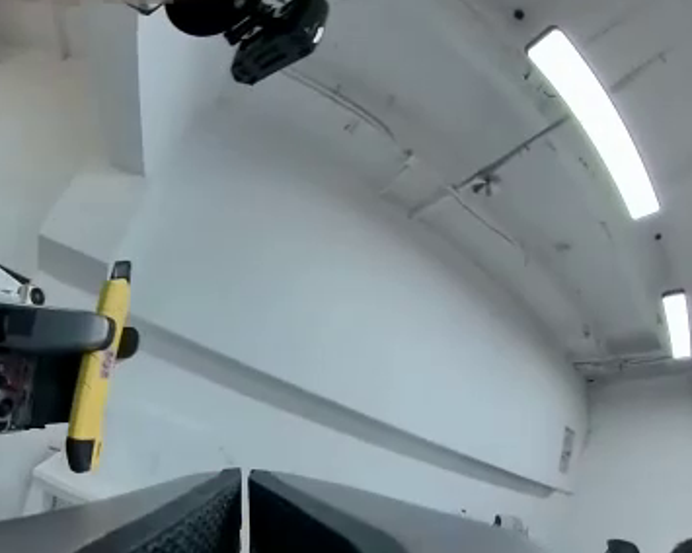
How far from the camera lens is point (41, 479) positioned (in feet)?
2.060

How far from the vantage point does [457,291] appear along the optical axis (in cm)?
251.8

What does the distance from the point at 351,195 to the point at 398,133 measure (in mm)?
539

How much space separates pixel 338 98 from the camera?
1.843 meters

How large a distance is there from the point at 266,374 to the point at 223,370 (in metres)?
0.247

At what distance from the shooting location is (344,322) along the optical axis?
178.5 centimetres

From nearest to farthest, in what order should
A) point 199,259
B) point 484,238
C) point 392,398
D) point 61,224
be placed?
point 61,224 < point 199,259 < point 392,398 < point 484,238

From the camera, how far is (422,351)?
2.085 m

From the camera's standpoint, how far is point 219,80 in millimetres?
1699

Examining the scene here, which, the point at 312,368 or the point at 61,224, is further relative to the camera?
the point at 312,368

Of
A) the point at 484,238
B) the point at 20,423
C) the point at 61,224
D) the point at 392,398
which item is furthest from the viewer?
the point at 484,238

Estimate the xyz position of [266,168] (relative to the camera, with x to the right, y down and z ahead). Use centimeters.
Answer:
(-48.2, -71.6, 187.1)

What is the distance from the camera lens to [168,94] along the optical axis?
43.77 inches

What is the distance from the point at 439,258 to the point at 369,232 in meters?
0.706

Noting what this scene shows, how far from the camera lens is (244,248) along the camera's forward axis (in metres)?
1.591

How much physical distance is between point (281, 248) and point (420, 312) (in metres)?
1.094

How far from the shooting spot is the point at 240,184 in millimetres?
1728

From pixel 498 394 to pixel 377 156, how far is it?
7.068 feet

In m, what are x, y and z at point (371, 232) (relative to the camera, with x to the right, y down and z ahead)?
(0.179, -0.305, 2.165)

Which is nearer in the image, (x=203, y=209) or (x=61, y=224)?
(x=61, y=224)

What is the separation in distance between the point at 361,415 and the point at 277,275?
1024 mm

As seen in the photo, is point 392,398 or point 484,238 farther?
point 484,238

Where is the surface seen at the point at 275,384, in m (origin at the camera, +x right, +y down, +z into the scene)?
(-0.372, 0.602, 1.545)
